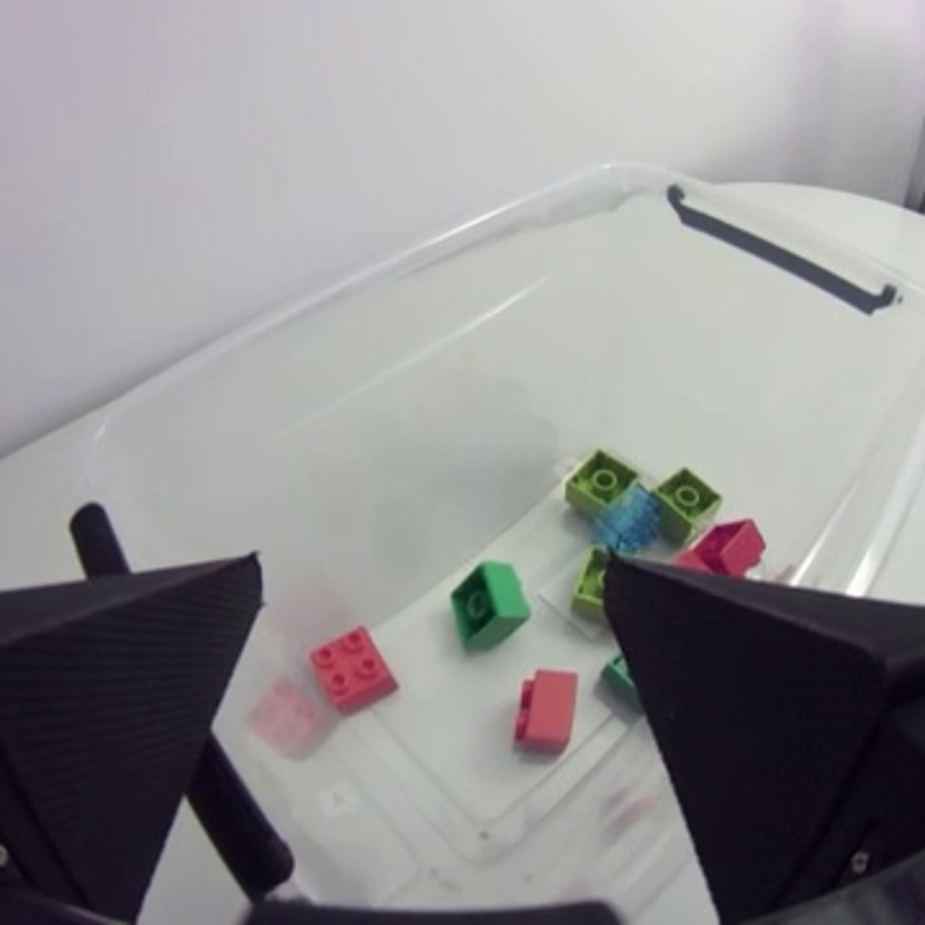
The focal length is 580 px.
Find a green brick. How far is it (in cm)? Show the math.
Pixel: (494, 605)
Opposite edges: (475, 566), (500, 640)
Size in pixels = √((500 - 475)² + (640 - 566)²) = 78 px
Real size ≈ 3.8 cm
Depth = focal length · real size / size in pixels = 580 · 3.8 / 78 = 28.3 cm
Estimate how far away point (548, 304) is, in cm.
26.8
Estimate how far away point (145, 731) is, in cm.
6.4
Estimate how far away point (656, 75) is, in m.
0.529
